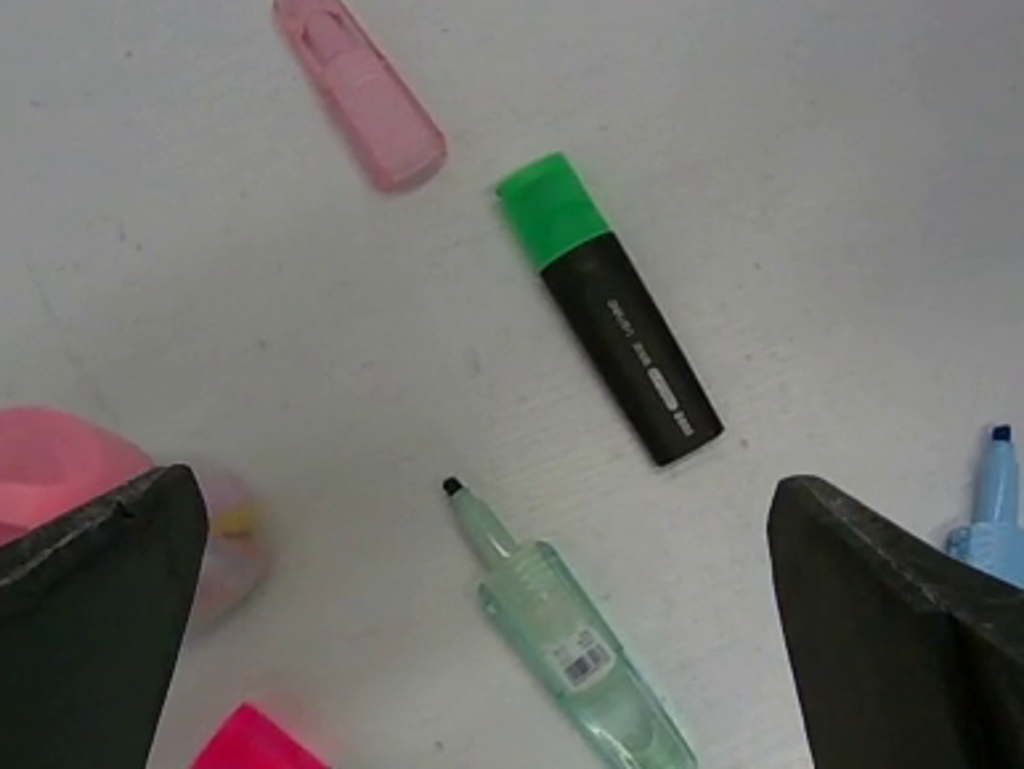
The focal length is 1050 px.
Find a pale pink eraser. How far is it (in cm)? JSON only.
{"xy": [359, 80], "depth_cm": 34.7}
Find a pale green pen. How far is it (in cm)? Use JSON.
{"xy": [579, 643], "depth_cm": 30.6}
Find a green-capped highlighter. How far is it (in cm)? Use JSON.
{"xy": [611, 306], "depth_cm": 32.5}
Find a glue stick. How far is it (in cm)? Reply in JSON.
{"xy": [22, 489], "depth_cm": 20.0}
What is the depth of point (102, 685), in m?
0.12
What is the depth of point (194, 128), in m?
0.36
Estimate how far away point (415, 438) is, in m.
0.33
